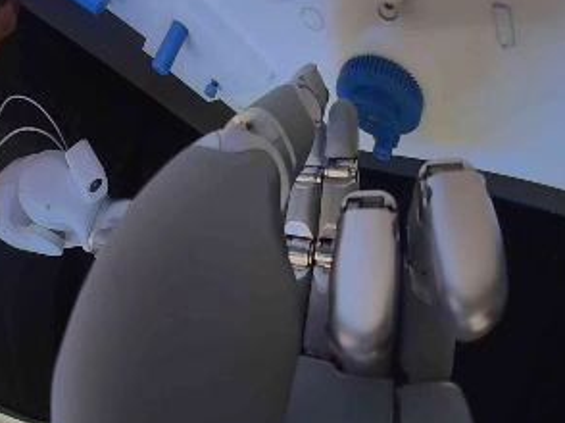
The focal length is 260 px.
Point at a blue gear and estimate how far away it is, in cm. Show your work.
Pixel: (385, 97)
Edges: (358, 56), (405, 134)
Size in the image = √((405 − 358)² + (134 − 56)²) = 91 px
Real size ≈ 5.4 cm
Depth = focal length × real size ÷ size in the image = 260 × 5.4 ÷ 91 = 15.4 cm
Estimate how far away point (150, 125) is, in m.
0.713
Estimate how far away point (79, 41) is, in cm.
47.3
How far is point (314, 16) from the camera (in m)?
0.139
